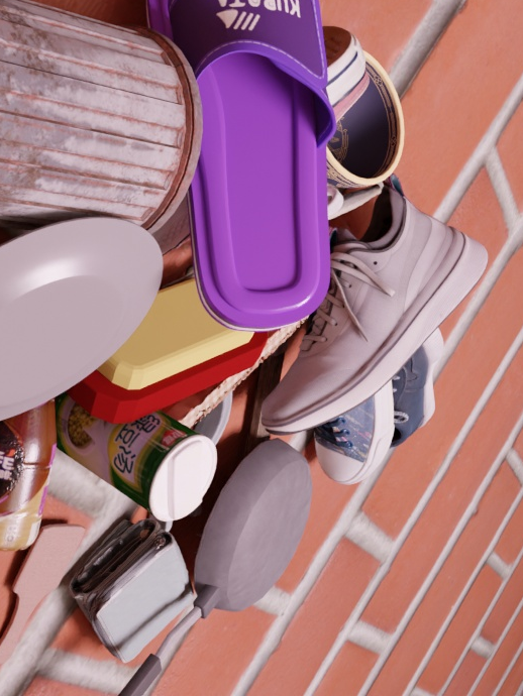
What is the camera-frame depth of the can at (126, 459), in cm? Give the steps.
Opposite edges: (56, 406), (208, 488)
True size across the line of sight ≈ 12.8 cm
Apparent size = √((208 − 56)² + (488 − 406)²) = 173 px
Focal length ≈ 930 px
Depth = focal length × true size / apparent size = 930 × 12.8 / 173 = 68.8 cm
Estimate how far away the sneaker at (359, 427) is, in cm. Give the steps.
Opposite edges: (316, 459), (393, 409)
True size across the line of sight ≈ 9.4 cm
Apparent size = √((393 − 316)² + (459 − 409)²) = 92 px
Depth = focal length × true size / apparent size = 930 × 9.4 / 92 = 95.0 cm
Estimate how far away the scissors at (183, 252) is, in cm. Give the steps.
Opposite edges: (162, 263), (373, 209)
True size across the line of sight ≈ 18.1 cm
Apparent size = √((373 − 162)² + (263 − 209)²) = 218 px
Depth = focal length × true size / apparent size = 930 × 18.1 / 218 = 77.2 cm
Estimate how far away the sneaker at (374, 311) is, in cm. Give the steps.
Opposite edges: (447, 225), (265, 428)
True size across the line of sight ≈ 24.7 cm
Apparent size = √((447 − 265)² + (428 − 225)²) = 273 px
Depth = focal length × true size / apparent size = 930 × 24.7 / 273 = 84.1 cm
